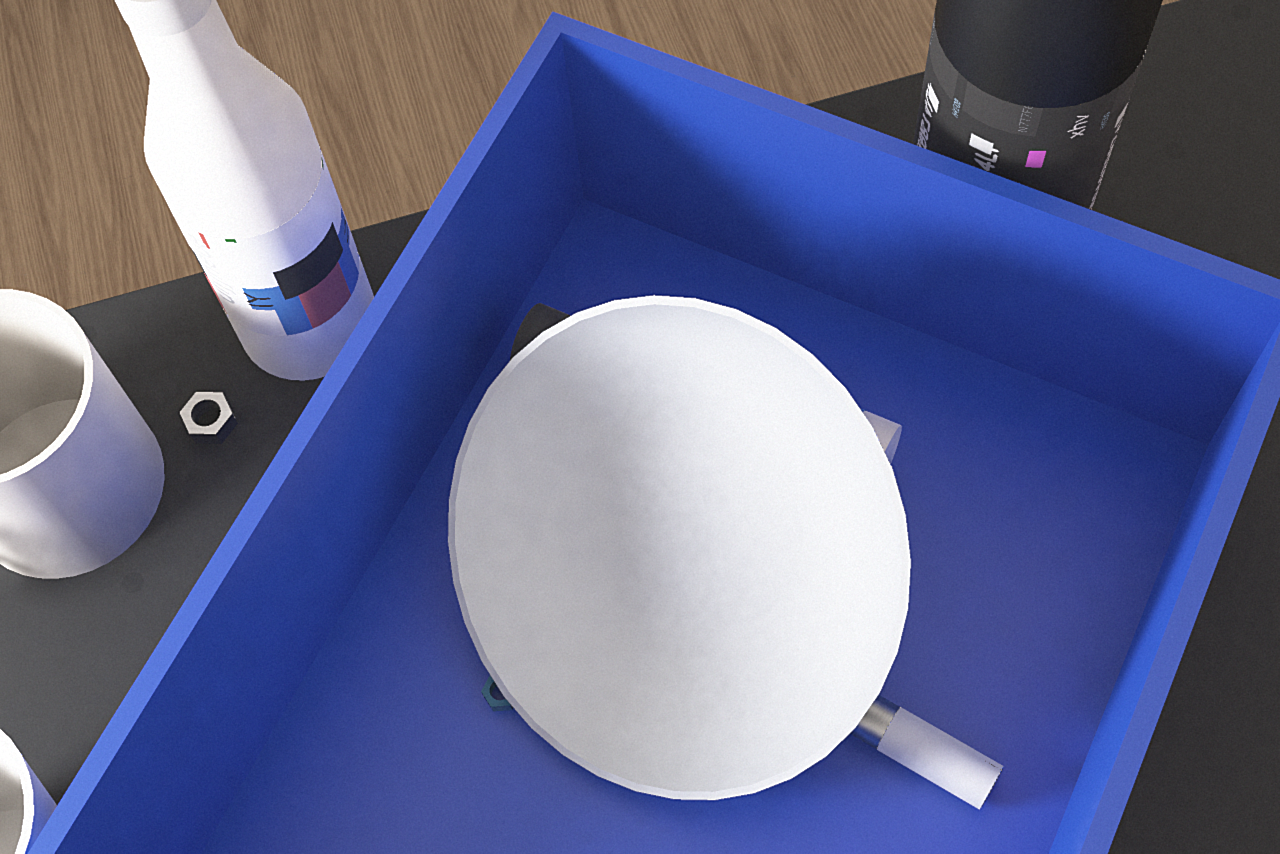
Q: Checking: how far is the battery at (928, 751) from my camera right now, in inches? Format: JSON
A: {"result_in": 25.7}
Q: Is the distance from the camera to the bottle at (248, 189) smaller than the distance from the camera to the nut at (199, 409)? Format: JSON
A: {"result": true}
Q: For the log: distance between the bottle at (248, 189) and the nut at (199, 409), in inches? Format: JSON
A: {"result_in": 5.8}
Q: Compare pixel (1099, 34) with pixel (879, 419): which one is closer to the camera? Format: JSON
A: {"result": "pixel (1099, 34)"}
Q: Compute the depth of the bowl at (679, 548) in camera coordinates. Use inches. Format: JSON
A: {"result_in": 26.8}
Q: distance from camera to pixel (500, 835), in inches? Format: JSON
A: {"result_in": 26.2}
